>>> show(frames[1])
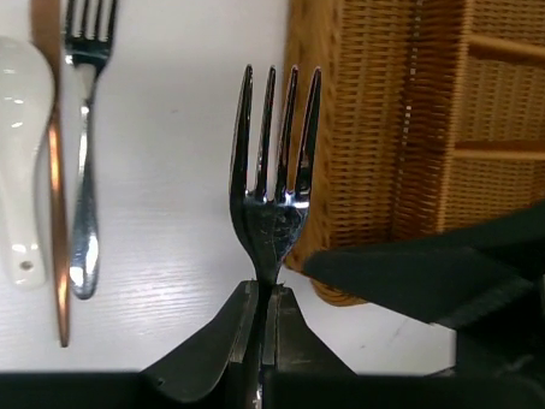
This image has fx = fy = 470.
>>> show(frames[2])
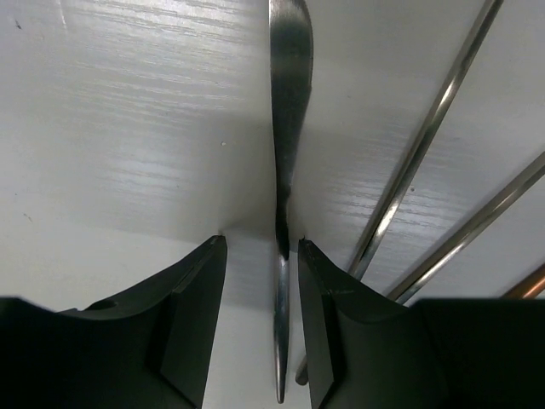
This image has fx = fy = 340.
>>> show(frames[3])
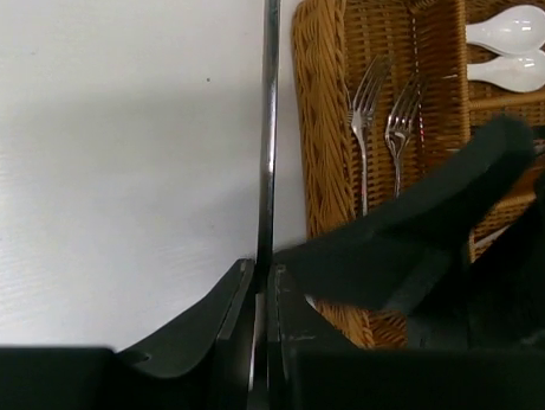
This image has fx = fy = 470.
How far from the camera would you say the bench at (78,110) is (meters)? 0.276 metres
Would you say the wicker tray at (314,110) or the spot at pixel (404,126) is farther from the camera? the spot at pixel (404,126)
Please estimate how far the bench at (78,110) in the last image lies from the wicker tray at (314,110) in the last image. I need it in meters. 0.152 metres
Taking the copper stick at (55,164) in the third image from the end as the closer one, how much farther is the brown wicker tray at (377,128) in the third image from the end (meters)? 0.117 metres
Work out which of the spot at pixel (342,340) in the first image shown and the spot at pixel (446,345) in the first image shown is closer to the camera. the spot at pixel (342,340) in the first image shown
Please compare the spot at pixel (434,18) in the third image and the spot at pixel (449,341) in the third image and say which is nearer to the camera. the spot at pixel (449,341) in the third image
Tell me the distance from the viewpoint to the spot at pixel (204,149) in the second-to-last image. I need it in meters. 0.130 metres
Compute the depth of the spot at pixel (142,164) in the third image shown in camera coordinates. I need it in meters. 0.296 metres
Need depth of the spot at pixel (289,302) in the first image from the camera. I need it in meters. 0.123 metres
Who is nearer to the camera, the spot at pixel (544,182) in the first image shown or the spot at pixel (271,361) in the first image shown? the spot at pixel (271,361) in the first image shown
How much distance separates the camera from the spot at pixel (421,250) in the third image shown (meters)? 0.162 metres
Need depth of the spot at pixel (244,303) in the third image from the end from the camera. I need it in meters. 0.122 metres
